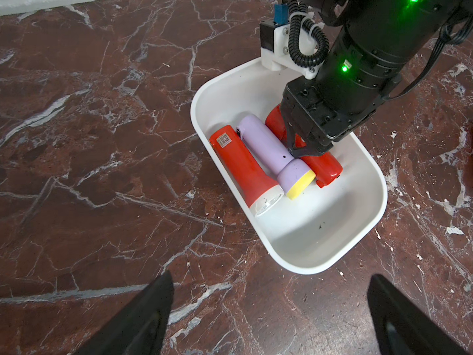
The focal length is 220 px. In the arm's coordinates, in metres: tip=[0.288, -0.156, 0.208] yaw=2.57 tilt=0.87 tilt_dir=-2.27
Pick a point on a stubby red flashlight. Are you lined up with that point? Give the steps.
Stubby red flashlight: pixel (325, 166)
Spot straight below the gripper: (246, 268)
Error right in the picture ~ 0.098 m
Error up in the picture ~ 0.115 m
Picture right, in the arm's axes = (cos(yaw), sin(yaw)) = (cos(2.57), sin(2.57)) = (-0.841, 0.541)
Picture up, in the arm's axes = (-sin(yaw), cos(yaw)) = (-0.541, -0.841)
Move = error right * picture right + error up * picture up = 0.098 * (-0.841, 0.541) + 0.115 * (-0.541, -0.841) = (-0.145, -0.044) m
New position = tip + move = (0.288, -0.156) + (-0.145, -0.044) = (0.143, -0.200) m
Length of the move = sqrt((-0.145)**2 + (-0.044)**2) = 0.152 m
Lined up (within 0.02 m)? 0.152 >= 0.02, so no
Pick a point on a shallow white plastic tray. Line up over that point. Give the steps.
Shallow white plastic tray: pixel (315, 233)
Spot straight below the gripper: (246, 268)
Error right in the picture ~ 0.090 m
Error up in the picture ~ 0.039 m
Picture right, in the arm's axes = (cos(yaw), sin(yaw)) = (cos(2.57), sin(2.57)) = (-0.841, 0.541)
Picture up, in the arm's axes = (-sin(yaw), cos(yaw)) = (-0.541, -0.841)
Move = error right * picture right + error up * picture up = 0.090 * (-0.841, 0.541) + 0.039 * (-0.541, -0.841) = (-0.097, 0.016) m
New position = tip + move = (0.288, -0.156) + (-0.097, 0.016) = (0.191, -0.140) m
Length of the move = sqrt((-0.097)**2 + 0.016**2) = 0.098 m
Lined up before the move (within 0.02 m)? 0.098 >= 0.02, so no
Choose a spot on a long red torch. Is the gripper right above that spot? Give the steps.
Long red torch: pixel (242, 164)
Spot straight below the gripper: (246, 268)
Error right in the picture ~ -0.011 m
Error up in the picture ~ 0.112 m
Picture right, in the arm's axes = (cos(yaw), sin(yaw)) = (cos(2.57), sin(2.57)) = (-0.841, 0.541)
Picture up, in the arm's axes = (-sin(yaw), cos(yaw)) = (-0.541, -0.841)
Move = error right * picture right + error up * picture up = -0.011 * (-0.841, 0.541) + 0.112 * (-0.541, -0.841) = (-0.051, -0.100) m
New position = tip + move = (0.288, -0.156) + (-0.051, -0.100) = (0.237, -0.256) m
Length of the move = sqrt((-0.051)**2 + (-0.100)**2) = 0.112 m
Lined up (within 0.02 m)? 0.112 >= 0.02, so no
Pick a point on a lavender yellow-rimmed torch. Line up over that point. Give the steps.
Lavender yellow-rimmed torch: pixel (271, 145)
Spot straight below the gripper: (246, 268)
Error right in the picture ~ 0.026 m
Error up in the picture ~ 0.140 m
Picture right, in the arm's axes = (cos(yaw), sin(yaw)) = (cos(2.57), sin(2.57)) = (-0.841, 0.541)
Picture up, in the arm's axes = (-sin(yaw), cos(yaw)) = (-0.541, -0.841)
Move = error right * picture right + error up * picture up = 0.026 * (-0.841, 0.541) + 0.140 * (-0.541, -0.841) = (-0.098, -0.104) m
New position = tip + move = (0.288, -0.156) + (-0.098, -0.104) = (0.190, -0.260) m
Length of the move = sqrt((-0.098)**2 + (-0.104)**2) = 0.143 m
Lined up before the move (within 0.02 m)? 0.143 >= 0.02, so no
